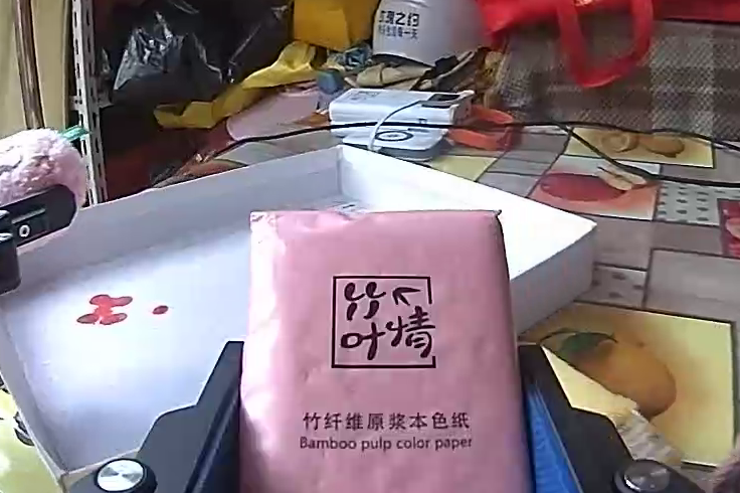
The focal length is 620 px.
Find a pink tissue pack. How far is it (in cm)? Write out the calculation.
Position in the image: (382, 412)
Edge pixels: (241, 403), (522, 403)
Size in the image = 522 − 241 = 281 px
True size ≈ 4.6 cm
Depth = focal length × true size ÷ size in the image = 620 × 4.6 ÷ 281 = 10.1 cm
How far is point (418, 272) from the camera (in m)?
0.11
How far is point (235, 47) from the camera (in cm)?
107.1
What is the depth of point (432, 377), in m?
0.10
